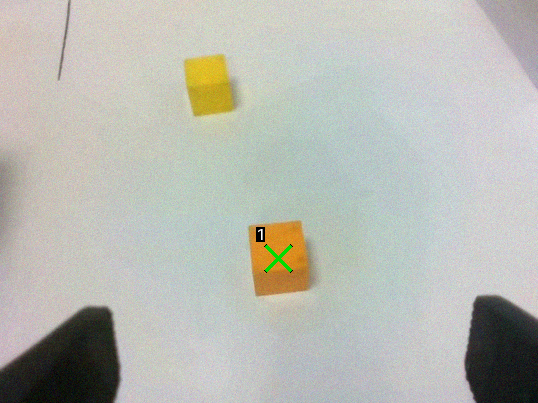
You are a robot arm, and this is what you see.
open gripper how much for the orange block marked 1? 0.040 m
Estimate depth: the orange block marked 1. 0.358 m
